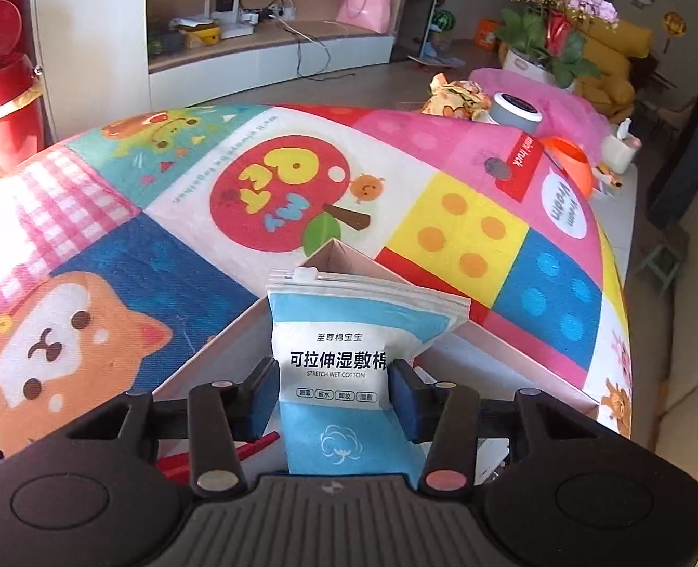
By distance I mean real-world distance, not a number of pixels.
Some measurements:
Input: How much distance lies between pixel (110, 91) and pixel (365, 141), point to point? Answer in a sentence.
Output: Taking depth into account, pixel (110, 91) and pixel (365, 141) are 138 cm apart.
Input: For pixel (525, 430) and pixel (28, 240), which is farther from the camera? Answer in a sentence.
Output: Measured from the camera, the farther of pixel (525, 430) and pixel (28, 240) is pixel (28, 240).
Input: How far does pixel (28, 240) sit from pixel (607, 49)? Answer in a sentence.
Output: As the crow flies, pixel (607, 49) to pixel (28, 240) is 261 cm.
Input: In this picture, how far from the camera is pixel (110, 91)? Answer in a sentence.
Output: The picture puts pixel (110, 91) at a depth of 116 cm.
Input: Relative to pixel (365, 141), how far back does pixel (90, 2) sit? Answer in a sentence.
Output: Relative to the camera, pixel (90, 2) is deeper than pixel (365, 141) by 48 cm.
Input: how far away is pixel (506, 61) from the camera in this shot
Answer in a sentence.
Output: Looking through the camera, pixel (506, 61) is about 104 cm away.
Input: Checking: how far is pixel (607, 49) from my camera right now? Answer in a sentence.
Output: Pixel (607, 49) sits 158 cm from the camera.
